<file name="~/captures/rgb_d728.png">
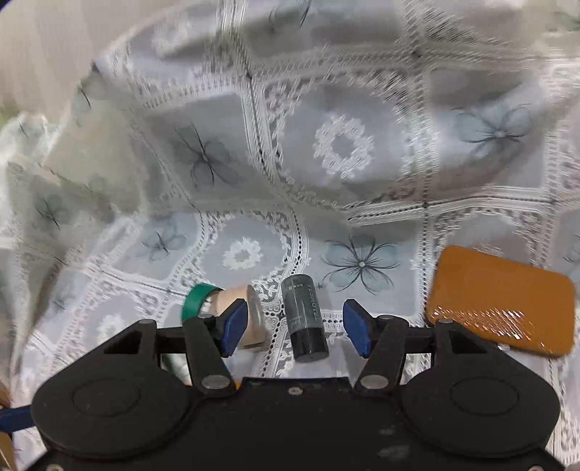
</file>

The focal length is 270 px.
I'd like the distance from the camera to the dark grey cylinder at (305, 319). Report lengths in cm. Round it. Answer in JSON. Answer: {"answer_cm": 20}
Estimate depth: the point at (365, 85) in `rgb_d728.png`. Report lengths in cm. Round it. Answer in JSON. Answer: {"answer_cm": 17}
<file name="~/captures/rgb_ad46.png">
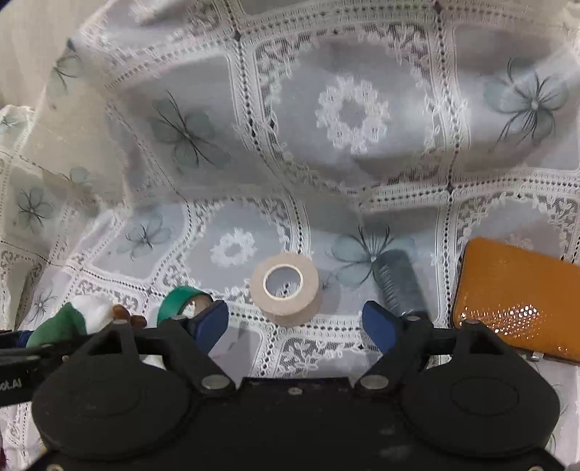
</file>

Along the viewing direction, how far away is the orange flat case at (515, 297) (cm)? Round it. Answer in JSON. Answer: {"answer_cm": 14}
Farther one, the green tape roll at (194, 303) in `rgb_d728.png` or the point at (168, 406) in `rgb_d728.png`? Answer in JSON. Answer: {"answer": "green tape roll at (194, 303) in `rgb_d728.png`"}
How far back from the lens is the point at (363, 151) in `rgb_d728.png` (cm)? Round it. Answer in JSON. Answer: {"answer_cm": 19}
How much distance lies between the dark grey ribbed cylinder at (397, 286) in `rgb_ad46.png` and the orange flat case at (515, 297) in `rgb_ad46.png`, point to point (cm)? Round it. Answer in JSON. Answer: {"answer_cm": 9}
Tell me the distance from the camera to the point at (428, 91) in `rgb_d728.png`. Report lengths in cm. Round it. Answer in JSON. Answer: {"answer_cm": 16}
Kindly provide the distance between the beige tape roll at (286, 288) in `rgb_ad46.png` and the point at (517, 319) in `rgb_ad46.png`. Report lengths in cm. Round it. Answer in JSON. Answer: {"answer_cm": 16}
